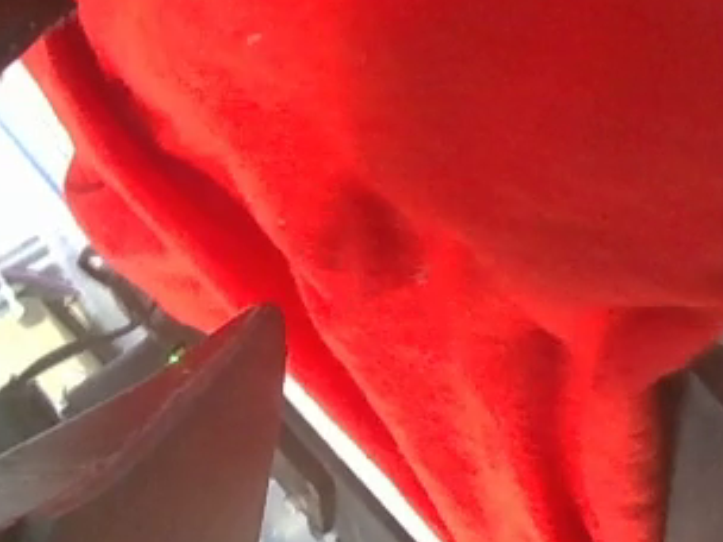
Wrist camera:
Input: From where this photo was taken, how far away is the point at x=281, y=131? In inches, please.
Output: 5.1 in
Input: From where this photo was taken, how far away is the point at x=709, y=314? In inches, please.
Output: 4.5 in
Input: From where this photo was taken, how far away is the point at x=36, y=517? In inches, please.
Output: 3.2 in
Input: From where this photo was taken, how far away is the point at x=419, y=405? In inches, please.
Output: 6.2 in
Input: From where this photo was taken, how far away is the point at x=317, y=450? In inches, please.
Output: 16.0 in
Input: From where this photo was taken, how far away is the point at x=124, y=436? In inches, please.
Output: 4.2 in
